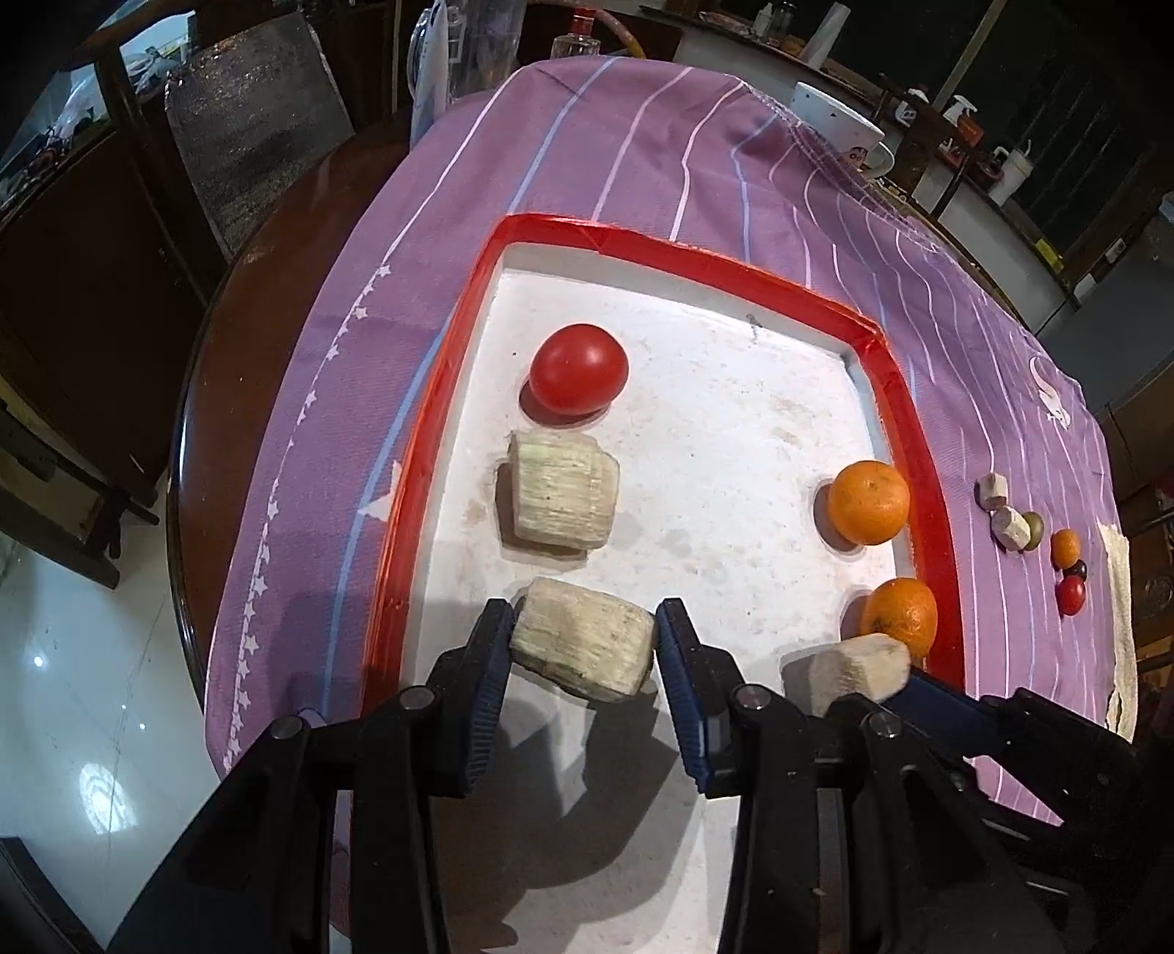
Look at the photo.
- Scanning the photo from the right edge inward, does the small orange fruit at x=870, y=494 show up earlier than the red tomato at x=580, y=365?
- Yes
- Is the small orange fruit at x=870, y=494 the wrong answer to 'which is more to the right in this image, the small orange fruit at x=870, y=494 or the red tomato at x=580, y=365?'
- No
